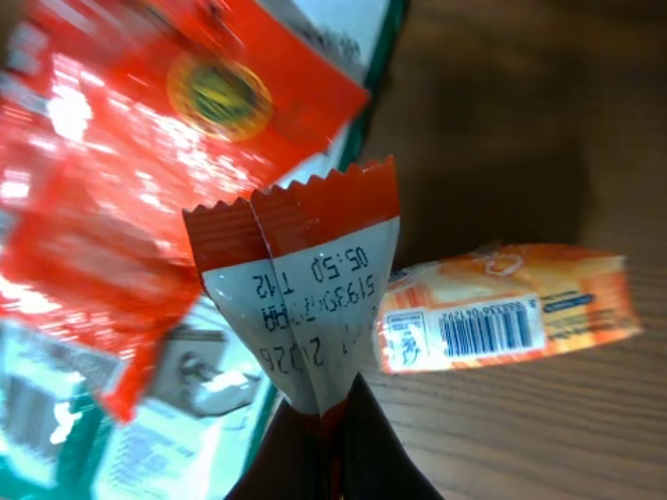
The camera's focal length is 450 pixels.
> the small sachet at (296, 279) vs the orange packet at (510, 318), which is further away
The orange packet, by depth.
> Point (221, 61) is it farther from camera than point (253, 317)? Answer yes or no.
yes
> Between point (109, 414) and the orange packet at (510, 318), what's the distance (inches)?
About 6.3 inches apart.
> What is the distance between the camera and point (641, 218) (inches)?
I'd estimate 6.9 inches.
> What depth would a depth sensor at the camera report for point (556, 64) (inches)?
6.7 inches.
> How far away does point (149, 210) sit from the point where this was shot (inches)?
5.6 inches or so.
